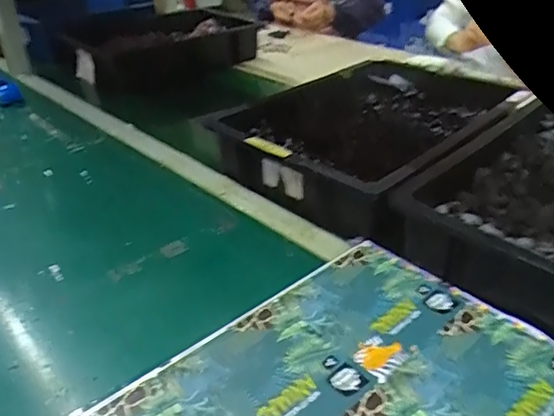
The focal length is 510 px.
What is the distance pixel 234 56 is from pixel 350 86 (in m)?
0.43

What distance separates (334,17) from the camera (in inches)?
62.28

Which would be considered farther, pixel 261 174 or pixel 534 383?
pixel 261 174

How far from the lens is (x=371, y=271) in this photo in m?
0.57

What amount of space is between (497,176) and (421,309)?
0.24 meters

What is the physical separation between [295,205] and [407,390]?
299 mm

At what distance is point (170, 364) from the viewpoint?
18.49 inches

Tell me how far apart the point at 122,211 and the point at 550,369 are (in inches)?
28.73

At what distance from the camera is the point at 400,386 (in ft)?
1.44

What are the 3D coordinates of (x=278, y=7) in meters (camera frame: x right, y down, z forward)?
(0.004, -0.639, 1.618)

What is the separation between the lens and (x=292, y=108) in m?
0.85

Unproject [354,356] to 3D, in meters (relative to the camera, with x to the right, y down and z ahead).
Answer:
(0.072, 0.137, 0.469)

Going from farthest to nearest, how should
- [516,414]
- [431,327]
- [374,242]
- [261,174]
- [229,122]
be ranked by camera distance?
[229,122], [261,174], [374,242], [431,327], [516,414]

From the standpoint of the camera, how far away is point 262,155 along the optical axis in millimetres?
679

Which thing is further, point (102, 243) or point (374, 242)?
point (102, 243)

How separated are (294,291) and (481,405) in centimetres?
20.9

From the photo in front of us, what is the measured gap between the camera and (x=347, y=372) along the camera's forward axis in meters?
0.45

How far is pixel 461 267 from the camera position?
1.745 ft

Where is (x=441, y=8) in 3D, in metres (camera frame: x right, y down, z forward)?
(0.439, -0.535, 1.359)

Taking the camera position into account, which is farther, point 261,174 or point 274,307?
point 261,174

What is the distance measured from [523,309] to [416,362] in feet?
0.44

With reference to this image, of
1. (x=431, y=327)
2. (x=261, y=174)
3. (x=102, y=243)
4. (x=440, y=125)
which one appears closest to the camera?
(x=431, y=327)

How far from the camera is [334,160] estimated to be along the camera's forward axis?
70.8 centimetres
